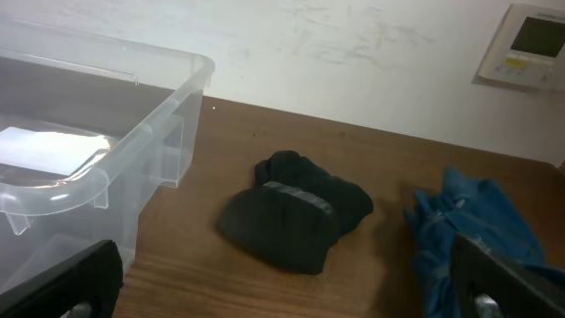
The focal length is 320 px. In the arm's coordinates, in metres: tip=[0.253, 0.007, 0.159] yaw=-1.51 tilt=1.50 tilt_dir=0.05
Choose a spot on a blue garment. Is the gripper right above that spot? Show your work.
Blue garment: pixel (471, 209)
Spot straight below the gripper: below the picture
Offset right in the picture: about 0.242 m
Offset up in the picture: about 0.201 m
Picture right, in the arm's axes = (cos(yaw), sin(yaw)) = (cos(-1.51), sin(-1.51)) = (0.061, -0.998)
Picture up, in the arm's axes = (-sin(yaw), cos(yaw)) = (0.998, 0.061)
Move = offset right * picture right + offset up * picture up = 0.242 * (0.061, -0.998) + 0.201 * (0.998, 0.061) = (0.215, -0.229) m
Goal = tip + move = (0.253, 0.007) + (0.215, -0.229) = (0.468, -0.222) m
Length of the move = sqrt(0.215^2 + (-0.229)^2) = 0.314 m
Lined up (within 0.02 m)? 0.314 >= 0.02, so no
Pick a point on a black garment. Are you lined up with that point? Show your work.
Black garment: pixel (286, 218)
Spot straight below the gripper: below the picture
Offset right in the picture: about 0.036 m
Offset up in the picture: about 0.162 m
Picture right, in the arm's axes = (cos(yaw), sin(yaw)) = (cos(-1.51), sin(-1.51)) = (0.061, -0.998)
Picture up, in the arm's axes = (-sin(yaw), cos(yaw)) = (0.998, 0.061)
Move = offset right * picture right + offset up * picture up = 0.036 * (0.061, -0.998) + 0.162 * (0.998, 0.061) = (0.164, -0.026) m
Goal = tip + move = (0.253, 0.007) + (0.164, -0.026) = (0.417, -0.019) m
Length of the move = sqrt(0.164^2 + (-0.026)^2) = 0.166 m
Lined up (within 0.02 m)? 0.166 >= 0.02, so no
